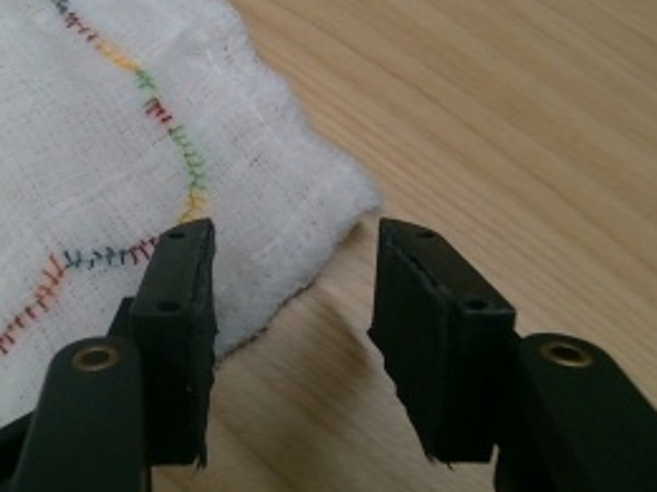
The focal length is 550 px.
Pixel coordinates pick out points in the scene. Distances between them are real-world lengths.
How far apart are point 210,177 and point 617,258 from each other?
0.104 metres

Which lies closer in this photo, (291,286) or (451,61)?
(291,286)

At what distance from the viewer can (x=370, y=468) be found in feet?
0.356

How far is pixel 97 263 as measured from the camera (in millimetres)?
92

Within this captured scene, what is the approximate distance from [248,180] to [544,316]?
76 millimetres

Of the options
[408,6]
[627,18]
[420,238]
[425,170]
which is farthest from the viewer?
[627,18]

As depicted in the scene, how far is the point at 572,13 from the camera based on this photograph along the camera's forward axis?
18.2 cm

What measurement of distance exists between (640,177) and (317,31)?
0.096 meters

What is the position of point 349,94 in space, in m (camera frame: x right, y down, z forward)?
(0.005, -0.040, 0.144)

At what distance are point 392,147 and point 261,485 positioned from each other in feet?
0.276

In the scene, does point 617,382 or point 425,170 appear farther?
point 425,170

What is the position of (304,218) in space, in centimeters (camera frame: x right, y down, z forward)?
(-0.5, -0.5, 10.5)

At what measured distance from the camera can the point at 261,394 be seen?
108 mm

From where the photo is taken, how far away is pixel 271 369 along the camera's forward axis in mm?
110

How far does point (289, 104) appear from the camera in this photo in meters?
0.119

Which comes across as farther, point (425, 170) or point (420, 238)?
point (425, 170)

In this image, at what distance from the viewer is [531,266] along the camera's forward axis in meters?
0.139

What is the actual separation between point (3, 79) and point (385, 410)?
101mm

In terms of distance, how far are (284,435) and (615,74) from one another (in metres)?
0.146

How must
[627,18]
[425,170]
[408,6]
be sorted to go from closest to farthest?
1. [425,170]
2. [408,6]
3. [627,18]

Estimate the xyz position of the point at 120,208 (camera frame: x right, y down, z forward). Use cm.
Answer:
(-3.9, -0.7, 9.7)

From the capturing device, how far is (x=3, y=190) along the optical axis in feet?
0.298

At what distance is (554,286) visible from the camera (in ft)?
0.453
